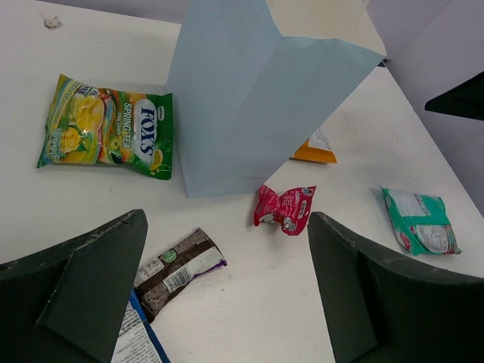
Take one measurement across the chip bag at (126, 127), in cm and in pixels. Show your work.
True span ≈ 15.7 cm
Opposite edges: (47, 120), (172, 132)
Span in pixels = √((172 - 47)² + (132 - 120)²) = 126 px
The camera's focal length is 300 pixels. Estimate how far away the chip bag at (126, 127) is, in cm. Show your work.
Distance = focal length · true span / span in pixels = 300 · 15.7 / 126 = 37.4 cm
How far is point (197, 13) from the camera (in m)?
0.326
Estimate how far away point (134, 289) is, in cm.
32.4
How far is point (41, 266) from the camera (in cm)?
7.8
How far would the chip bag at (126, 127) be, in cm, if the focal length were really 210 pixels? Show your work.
Distance = focal length · true span / span in pixels = 210 · 15.7 / 126 = 26.2 cm
